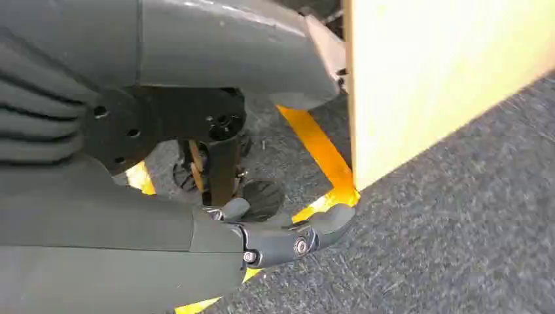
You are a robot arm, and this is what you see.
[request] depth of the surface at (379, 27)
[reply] About 9.4 inches.
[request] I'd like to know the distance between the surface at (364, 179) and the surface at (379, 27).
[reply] About 14.6 inches.
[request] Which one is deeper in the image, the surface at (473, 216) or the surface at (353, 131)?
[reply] The surface at (473, 216).
